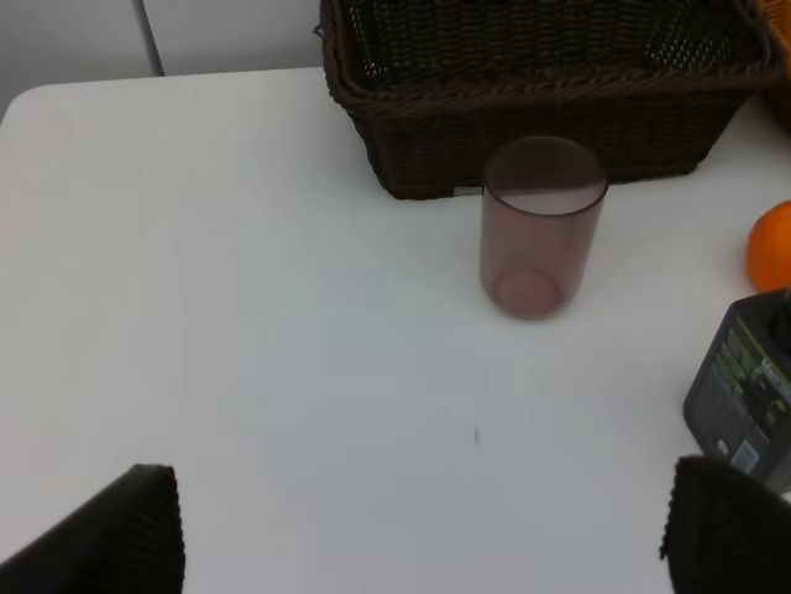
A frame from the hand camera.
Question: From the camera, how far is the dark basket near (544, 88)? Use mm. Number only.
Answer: 471

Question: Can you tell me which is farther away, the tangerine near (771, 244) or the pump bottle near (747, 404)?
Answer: tangerine

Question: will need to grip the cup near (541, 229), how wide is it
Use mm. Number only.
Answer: 64

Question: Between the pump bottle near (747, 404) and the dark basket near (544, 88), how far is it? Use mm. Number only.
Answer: 223

